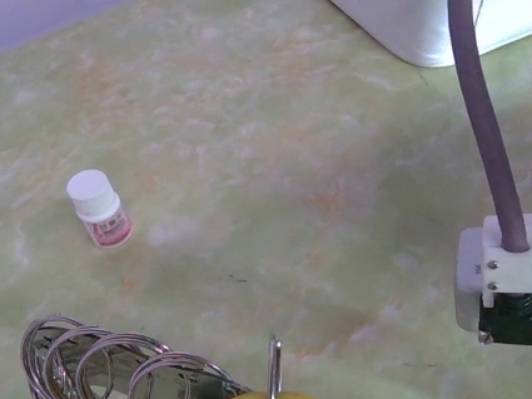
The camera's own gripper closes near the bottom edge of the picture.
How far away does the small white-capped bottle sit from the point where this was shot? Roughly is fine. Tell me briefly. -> Estimated at 30cm.
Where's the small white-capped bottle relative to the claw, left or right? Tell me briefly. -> Left, I think.
